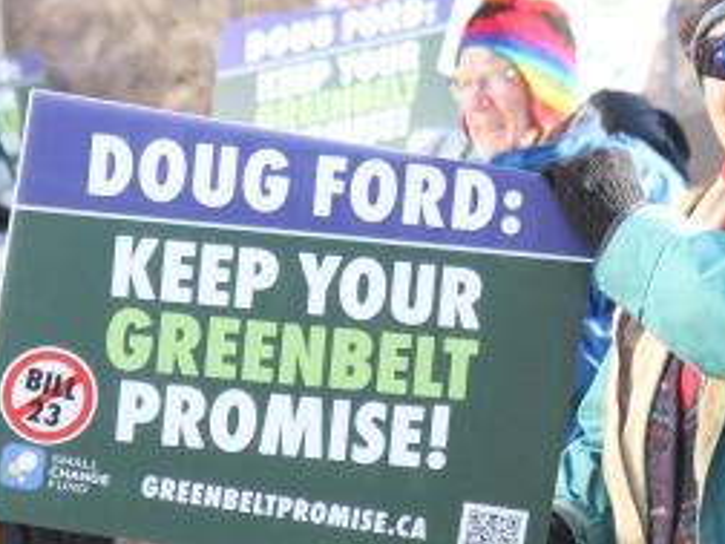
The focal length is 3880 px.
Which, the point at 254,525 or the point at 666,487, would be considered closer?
the point at 666,487

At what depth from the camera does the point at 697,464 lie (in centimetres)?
498

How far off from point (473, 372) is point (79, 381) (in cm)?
62

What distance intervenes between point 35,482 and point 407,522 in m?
0.58

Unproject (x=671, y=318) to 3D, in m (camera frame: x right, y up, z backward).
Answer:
(0.38, -0.06, -4.75)

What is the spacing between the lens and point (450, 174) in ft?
19.5

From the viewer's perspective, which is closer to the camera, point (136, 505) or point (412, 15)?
point (136, 505)

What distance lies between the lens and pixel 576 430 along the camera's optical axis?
6343mm

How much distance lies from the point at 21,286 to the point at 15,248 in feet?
0.23

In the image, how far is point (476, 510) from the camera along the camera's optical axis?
5995mm

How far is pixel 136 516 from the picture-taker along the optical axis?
19.8ft

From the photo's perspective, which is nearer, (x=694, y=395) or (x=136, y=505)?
(x=694, y=395)

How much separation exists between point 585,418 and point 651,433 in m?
1.16

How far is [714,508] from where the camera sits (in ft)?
16.2

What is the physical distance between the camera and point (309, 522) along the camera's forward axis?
6.02m

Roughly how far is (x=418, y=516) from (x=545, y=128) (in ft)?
4.26

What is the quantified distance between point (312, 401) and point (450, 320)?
0.84ft

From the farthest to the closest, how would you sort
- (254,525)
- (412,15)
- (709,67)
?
(412,15)
(254,525)
(709,67)

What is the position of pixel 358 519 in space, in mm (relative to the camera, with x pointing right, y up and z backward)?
(-7, -384, -6018)

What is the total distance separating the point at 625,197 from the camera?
5.81 metres

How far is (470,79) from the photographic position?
7116 mm

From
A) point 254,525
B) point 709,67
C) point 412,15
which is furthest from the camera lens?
point 412,15

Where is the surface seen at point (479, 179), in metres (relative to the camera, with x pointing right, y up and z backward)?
(0.18, 0.14, -5.92)
